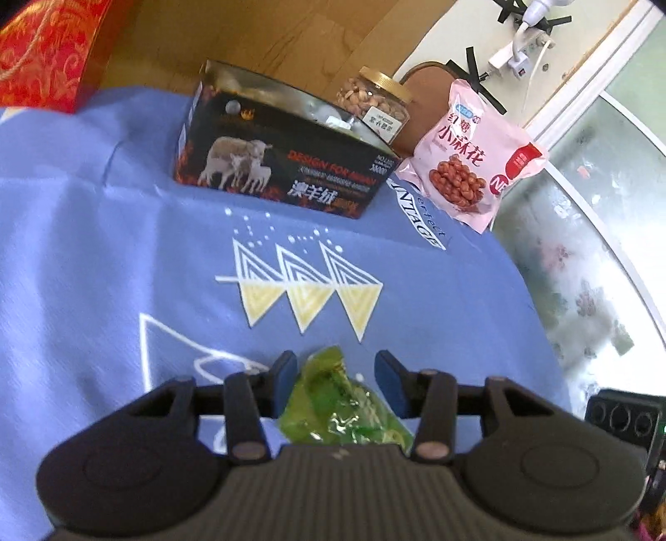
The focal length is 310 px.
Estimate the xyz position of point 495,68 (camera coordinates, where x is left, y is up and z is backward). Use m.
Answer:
(-0.284, 0.396, -0.409)

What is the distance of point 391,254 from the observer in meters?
0.309

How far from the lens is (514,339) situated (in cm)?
37.3

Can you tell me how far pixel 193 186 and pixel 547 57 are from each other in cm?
74.8

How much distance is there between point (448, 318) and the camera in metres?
0.301

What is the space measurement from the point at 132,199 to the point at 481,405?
8.74 inches

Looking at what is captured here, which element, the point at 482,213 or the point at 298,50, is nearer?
the point at 298,50

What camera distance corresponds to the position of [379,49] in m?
0.368

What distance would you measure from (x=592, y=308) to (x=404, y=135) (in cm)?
53.4

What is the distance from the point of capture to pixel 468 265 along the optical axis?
41.7 cm

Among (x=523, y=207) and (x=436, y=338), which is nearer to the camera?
(x=436, y=338)

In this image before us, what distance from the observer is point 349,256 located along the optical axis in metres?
0.271

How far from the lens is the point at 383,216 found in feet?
1.235

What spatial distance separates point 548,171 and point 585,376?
18.69 inches

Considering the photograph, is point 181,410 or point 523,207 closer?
point 181,410

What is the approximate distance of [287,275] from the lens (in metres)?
0.214

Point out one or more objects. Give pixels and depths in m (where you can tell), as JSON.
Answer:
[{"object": "open black box", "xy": [282, 167], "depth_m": 0.238}, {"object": "glass tabletop", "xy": [583, 270]}, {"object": "pink snack bag", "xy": [475, 158], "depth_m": 0.471}, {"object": "green snack packet", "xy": [341, 409]}, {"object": "blue cloth", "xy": [103, 257], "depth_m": 0.133}]

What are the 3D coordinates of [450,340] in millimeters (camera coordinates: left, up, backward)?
(-105, -53, -280)
